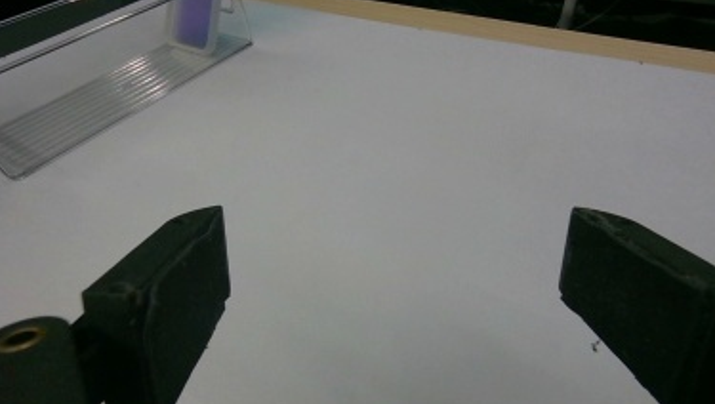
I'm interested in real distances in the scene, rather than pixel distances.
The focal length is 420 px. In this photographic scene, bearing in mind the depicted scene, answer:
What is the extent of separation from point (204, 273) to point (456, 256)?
0.537ft

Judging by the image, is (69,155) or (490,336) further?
(69,155)

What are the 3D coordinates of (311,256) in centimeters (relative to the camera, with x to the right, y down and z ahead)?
(-2.5, 3.0, 23.1)

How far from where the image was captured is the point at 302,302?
0.211 m

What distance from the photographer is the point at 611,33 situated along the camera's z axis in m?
1.630

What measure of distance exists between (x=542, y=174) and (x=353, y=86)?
0.173 meters

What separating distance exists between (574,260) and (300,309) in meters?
0.145

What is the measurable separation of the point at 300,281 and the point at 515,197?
13.5 centimetres

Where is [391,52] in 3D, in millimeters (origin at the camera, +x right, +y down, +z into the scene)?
(33, -142, 391)

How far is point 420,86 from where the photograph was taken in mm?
345

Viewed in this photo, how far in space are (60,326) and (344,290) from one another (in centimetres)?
16.0

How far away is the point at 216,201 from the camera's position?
27.0 cm

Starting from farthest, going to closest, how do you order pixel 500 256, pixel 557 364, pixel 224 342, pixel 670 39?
pixel 670 39, pixel 500 256, pixel 224 342, pixel 557 364

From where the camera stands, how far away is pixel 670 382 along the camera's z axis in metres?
0.069

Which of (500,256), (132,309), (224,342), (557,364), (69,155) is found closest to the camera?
(132,309)

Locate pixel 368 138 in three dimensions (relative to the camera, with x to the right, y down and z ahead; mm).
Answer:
(8, -46, 302)

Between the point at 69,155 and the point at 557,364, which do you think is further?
the point at 69,155

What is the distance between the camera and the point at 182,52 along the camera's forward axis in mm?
429

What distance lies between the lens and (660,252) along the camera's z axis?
74mm

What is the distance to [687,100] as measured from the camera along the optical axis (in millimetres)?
297

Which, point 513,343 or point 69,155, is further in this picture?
point 69,155

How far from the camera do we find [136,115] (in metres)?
0.354

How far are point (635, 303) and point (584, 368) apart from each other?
121 millimetres
